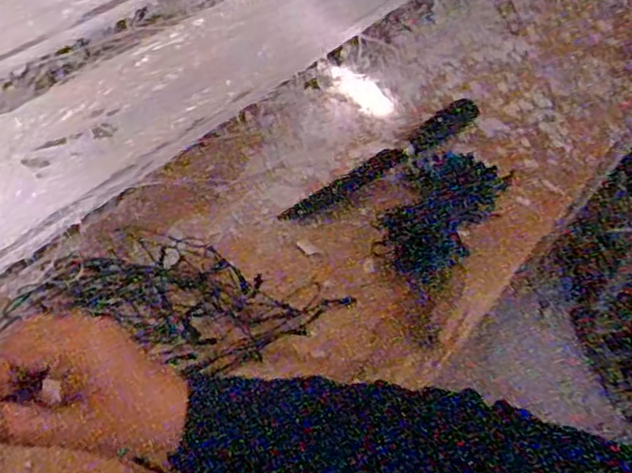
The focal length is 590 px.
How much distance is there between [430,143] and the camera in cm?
60.9

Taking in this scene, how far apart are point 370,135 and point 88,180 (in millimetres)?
294

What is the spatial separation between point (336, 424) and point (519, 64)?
0.52 m

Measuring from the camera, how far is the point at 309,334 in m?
0.47

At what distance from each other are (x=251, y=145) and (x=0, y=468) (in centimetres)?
34.7

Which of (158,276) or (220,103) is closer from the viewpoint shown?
(158,276)

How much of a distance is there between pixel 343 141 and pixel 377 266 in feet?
0.55

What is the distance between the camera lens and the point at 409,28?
74.7cm

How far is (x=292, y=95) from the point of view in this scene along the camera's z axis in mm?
630

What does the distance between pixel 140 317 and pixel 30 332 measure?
81 millimetres

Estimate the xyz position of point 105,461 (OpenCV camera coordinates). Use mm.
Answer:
(-142, 151, 398)

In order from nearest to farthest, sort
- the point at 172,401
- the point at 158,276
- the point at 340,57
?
the point at 172,401, the point at 158,276, the point at 340,57

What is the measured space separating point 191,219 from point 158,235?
0.108ft

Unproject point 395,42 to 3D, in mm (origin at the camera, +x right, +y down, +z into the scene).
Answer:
(96, -237, 714)

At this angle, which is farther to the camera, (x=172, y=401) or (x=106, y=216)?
(x=106, y=216)

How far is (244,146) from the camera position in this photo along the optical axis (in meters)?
0.59

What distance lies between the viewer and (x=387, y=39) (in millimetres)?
708

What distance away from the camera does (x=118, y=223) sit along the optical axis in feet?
1.66

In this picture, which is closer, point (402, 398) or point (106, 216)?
point (402, 398)

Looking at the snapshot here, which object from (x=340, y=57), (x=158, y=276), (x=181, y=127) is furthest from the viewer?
(x=340, y=57)

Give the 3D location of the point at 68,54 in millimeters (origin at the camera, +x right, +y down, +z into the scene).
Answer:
(-256, -188, 591)

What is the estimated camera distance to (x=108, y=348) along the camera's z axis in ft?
1.46

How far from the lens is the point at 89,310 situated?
1.508 feet
